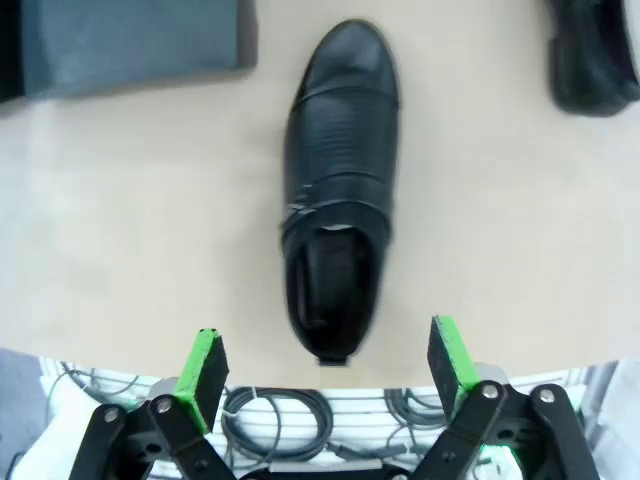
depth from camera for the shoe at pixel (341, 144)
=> About 243 millimeters.
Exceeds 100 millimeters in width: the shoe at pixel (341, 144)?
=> No
